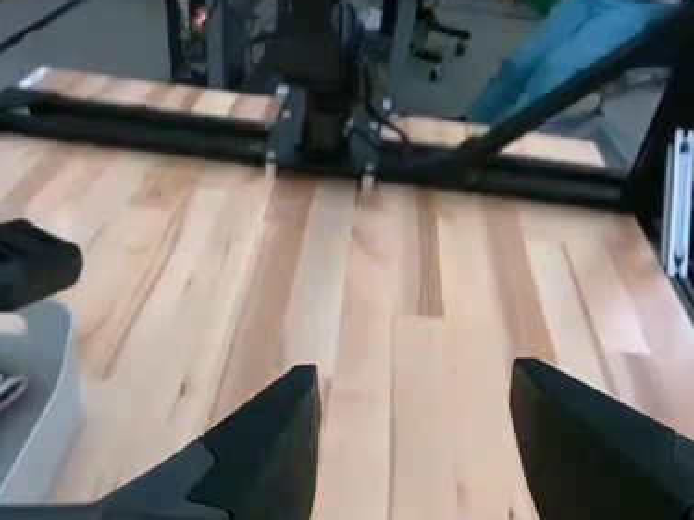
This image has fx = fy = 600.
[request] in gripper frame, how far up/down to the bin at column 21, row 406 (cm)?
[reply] down by 14.3
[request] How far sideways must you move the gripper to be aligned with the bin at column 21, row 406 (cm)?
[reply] left by 22.2
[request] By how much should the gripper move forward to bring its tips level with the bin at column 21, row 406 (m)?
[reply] 0.226
